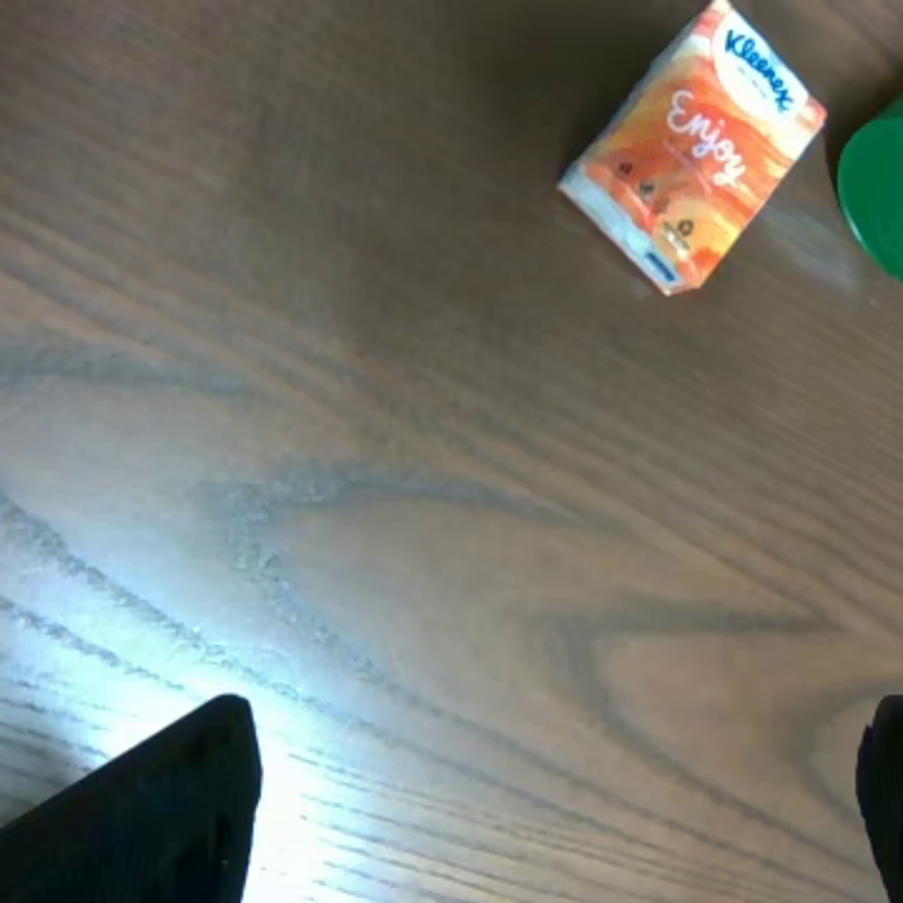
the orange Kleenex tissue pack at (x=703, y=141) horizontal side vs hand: right
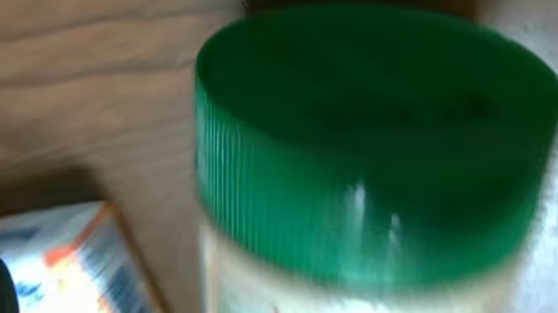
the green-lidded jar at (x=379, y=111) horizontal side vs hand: right
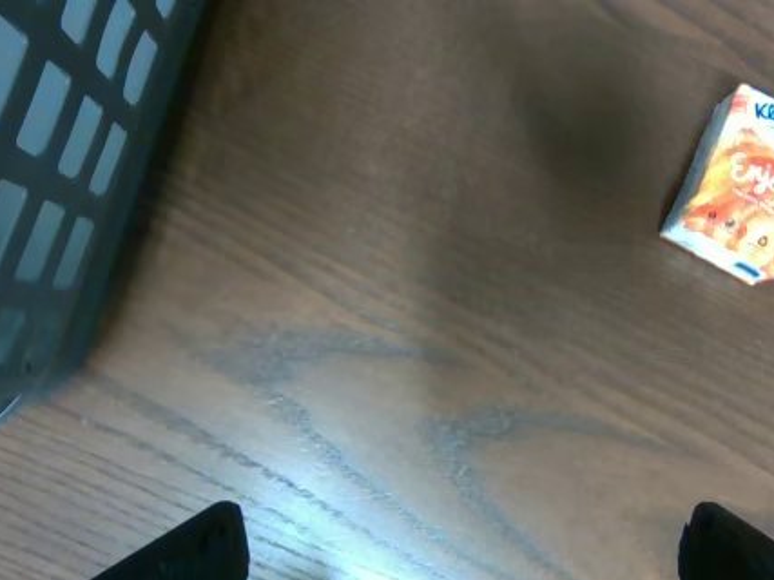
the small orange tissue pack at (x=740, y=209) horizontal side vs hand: right
